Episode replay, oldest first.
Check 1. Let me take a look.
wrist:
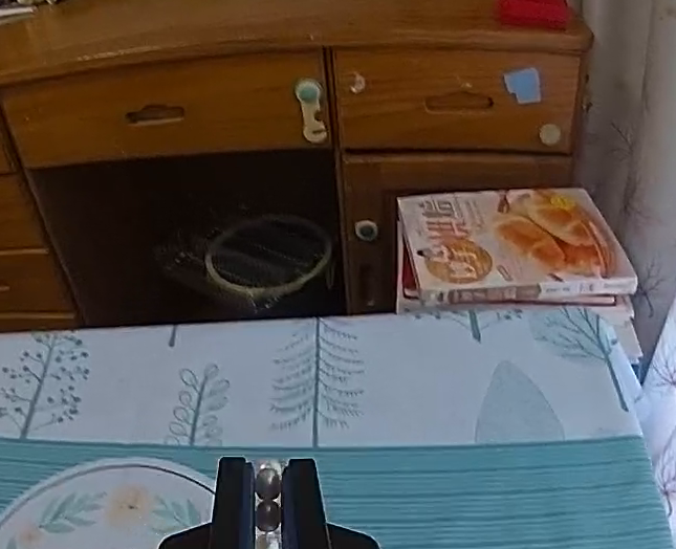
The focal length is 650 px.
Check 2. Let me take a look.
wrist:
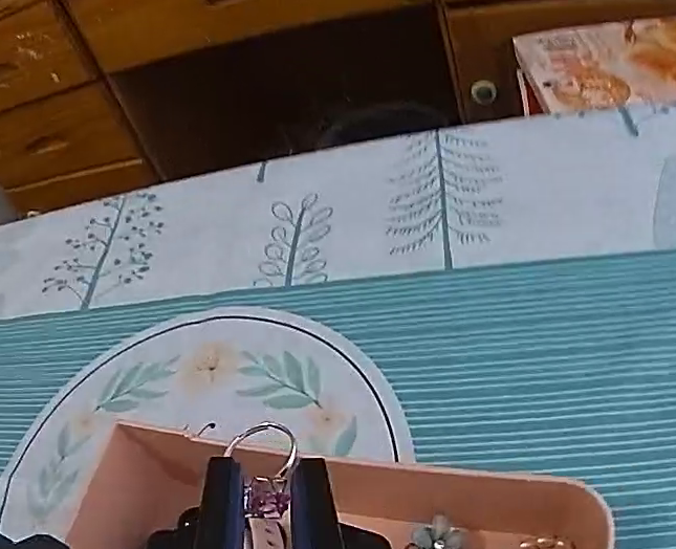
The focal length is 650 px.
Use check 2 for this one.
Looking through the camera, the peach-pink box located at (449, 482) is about 24 centimetres away.
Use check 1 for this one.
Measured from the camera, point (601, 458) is 47 centimetres away.
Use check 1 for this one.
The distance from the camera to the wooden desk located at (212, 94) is 111 centimetres.
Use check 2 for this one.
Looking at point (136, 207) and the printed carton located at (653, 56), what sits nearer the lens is point (136, 207).
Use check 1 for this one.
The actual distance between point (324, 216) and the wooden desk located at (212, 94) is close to 45 centimetres.
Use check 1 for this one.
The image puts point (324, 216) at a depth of 147 centimetres.
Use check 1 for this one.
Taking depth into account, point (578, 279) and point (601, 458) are 43 centimetres apart.
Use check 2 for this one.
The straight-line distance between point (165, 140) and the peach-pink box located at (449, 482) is 120 centimetres.
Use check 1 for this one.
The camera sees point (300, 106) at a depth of 111 centimetres.
